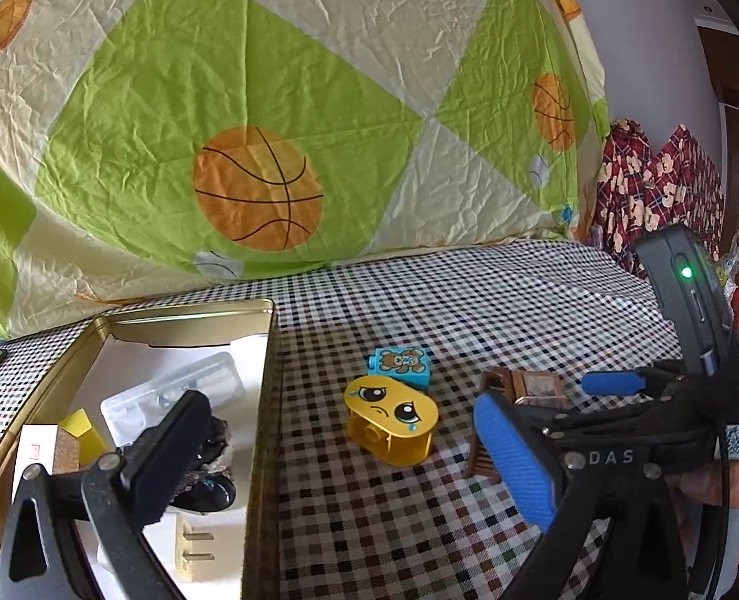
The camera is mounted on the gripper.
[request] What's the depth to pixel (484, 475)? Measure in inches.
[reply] 6.2 in.
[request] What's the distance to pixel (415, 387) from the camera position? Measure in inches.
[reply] 8.3 in.
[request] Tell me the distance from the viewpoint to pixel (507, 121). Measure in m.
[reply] 0.435 m.
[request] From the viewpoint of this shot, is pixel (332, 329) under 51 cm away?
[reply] Yep.
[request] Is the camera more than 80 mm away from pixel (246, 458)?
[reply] Yep.
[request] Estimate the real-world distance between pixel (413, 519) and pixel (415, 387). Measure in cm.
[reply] 9.0 cm.
